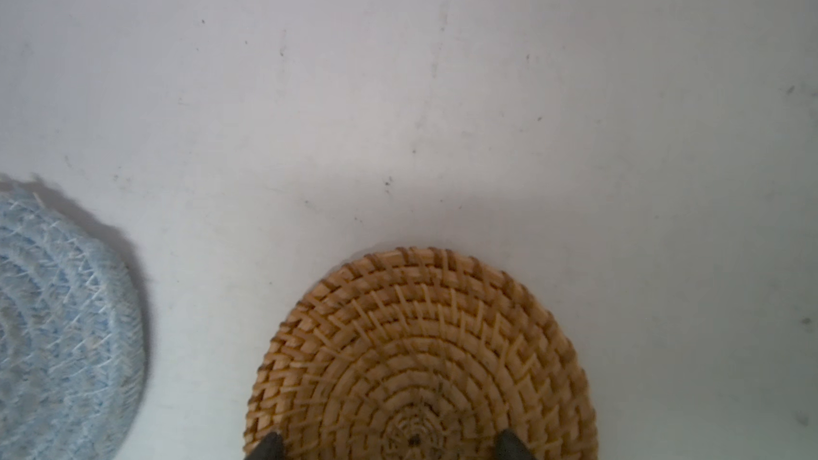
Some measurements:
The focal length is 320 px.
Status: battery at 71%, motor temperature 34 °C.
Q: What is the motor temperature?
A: The motor temperature is 34 °C.
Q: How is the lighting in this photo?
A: Dim and uneven
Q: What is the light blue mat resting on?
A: A whitish, speckled surface
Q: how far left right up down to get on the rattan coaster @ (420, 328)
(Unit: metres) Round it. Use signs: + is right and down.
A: +0.01, -0.03
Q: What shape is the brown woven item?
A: The brown woven item is round.
